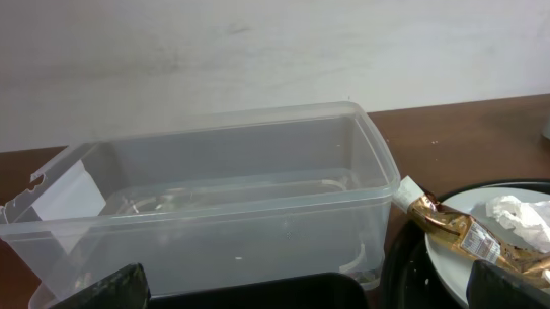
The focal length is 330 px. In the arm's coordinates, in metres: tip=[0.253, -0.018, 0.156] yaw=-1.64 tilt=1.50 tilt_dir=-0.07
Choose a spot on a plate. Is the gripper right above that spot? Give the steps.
Plate: at (453, 265)
Going straight down, the gripper lands: below the image
Offset right in the image ≈ 0.118 m
Offset up in the image ≈ 0.140 m
Image right, in the arm's axes = (cos(yaw), sin(yaw)) = (cos(-1.64), sin(-1.64)) = (-0.069, -0.998)
Image up, in the arm's axes = (-sin(yaw), cos(yaw)) = (0.998, -0.069)
Move = offset right × image right + offset up × image up = 0.118 × (-0.069, -0.998) + 0.140 × (0.998, -0.069) = (0.132, -0.127) m
New position = tip + move = (0.253, -0.018) + (0.132, -0.127) = (0.385, -0.145) m
Length of the move = √(0.132² + (-0.127)²) = 0.183 m
Lined up (within 0.02 m)? 0.183 ≥ 0.02, so no
